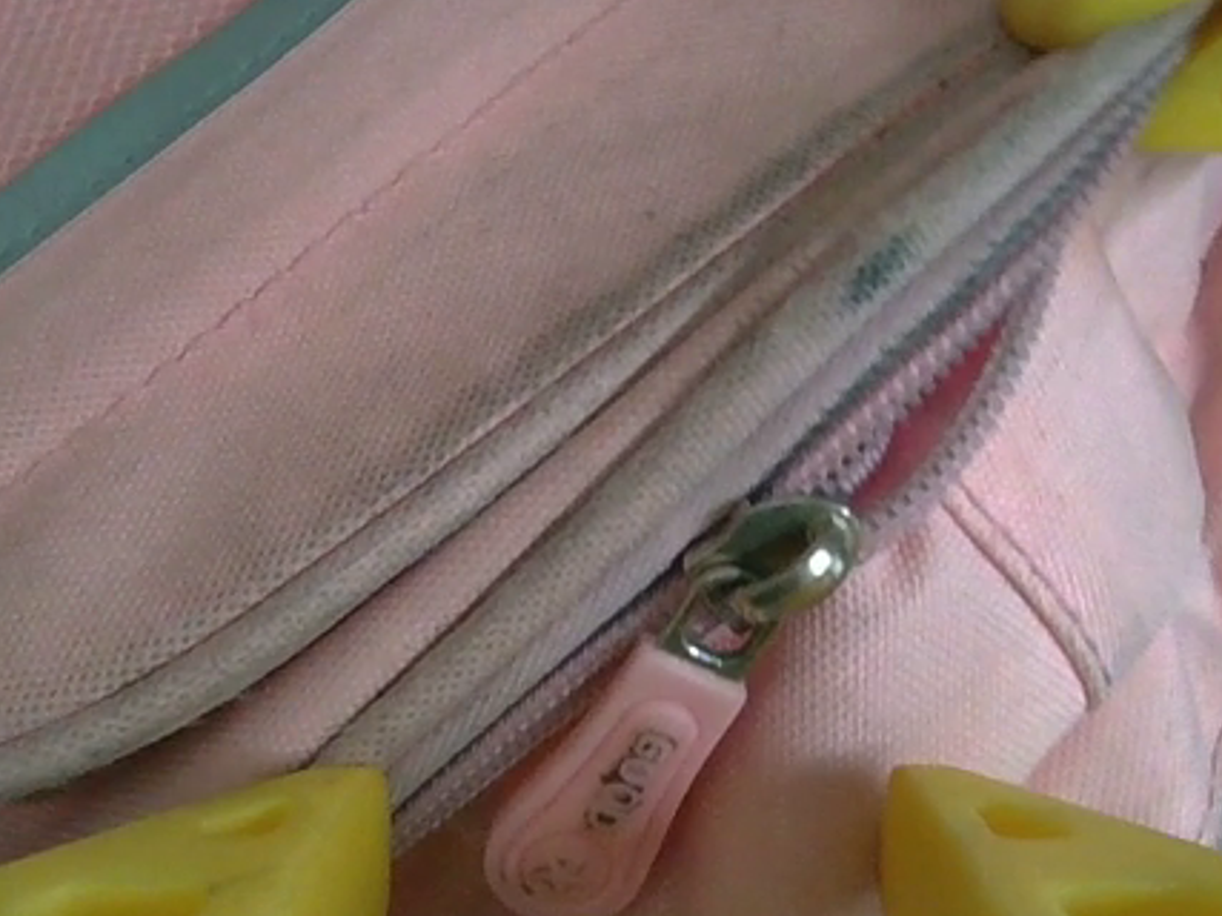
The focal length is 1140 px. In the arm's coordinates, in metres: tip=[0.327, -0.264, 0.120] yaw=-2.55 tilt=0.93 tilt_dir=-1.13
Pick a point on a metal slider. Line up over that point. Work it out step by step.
Metal slider: at (779, 562)
Where the gripper would land: (629, 822)
Gap right in the picture: about 0.006 m
Gap up in the picture: about 0.016 m
Picture right, in the arm's axes = (cos(yaw), sin(yaw)) = (cos(-2.55), sin(-2.55)) = (-0.830, -0.558)
Picture up, in the arm's axes = (-sin(yaw), cos(yaw)) = (0.558, -0.830)
Move = gap right * picture right + gap up * picture up = 0.006 * (-0.830, -0.558) + 0.016 * (0.558, -0.830) = (0.004, -0.017) m
Goal = tip + move = (0.327, -0.264) + (0.004, -0.017) = (0.331, -0.281) m
Distance to move = sqrt(0.004^2 + (-0.017)^2) = 0.017 m
Already lined up (within 0.02 m)? 0.017 < 0.02, so yes
